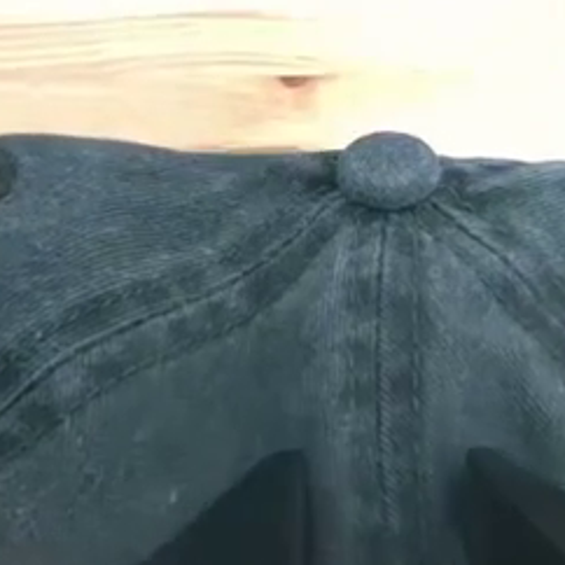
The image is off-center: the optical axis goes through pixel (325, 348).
> Give three numbers, x, y, z, in centimetres: the position of the hat relative to the camera, with axes x right, y down, z forward.
(-2.5, -0.5, 9.7)
> xyz of the top button relative to the camera, in centimetres, axes x right, y down, z forward.
(0.9, -2.4, 10.0)
